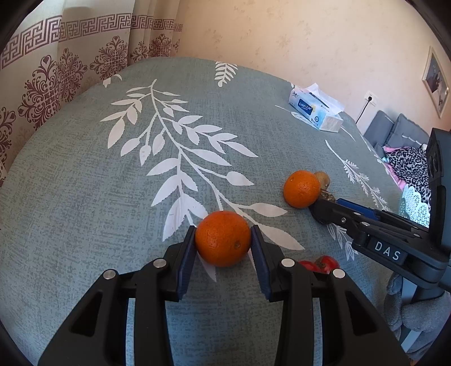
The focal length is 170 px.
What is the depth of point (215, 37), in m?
0.737
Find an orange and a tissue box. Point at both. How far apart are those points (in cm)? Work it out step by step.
Orange: pixel (223, 234), depth ≈ 10.0 cm
Tissue box: pixel (304, 100), depth ≈ 33.6 cm
Offset in the image plane ≈ 29.4 cm
Depth offset = 33.6 − 10.0 = 23.6 cm
Straight-line distance = √(offset in the image plane² + depth offset²) = √(29.4² + 23.6²) = 37.7 cm
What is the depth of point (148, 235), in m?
0.118
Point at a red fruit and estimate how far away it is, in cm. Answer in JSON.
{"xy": [326, 263], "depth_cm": 11.7}
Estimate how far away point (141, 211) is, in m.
0.128
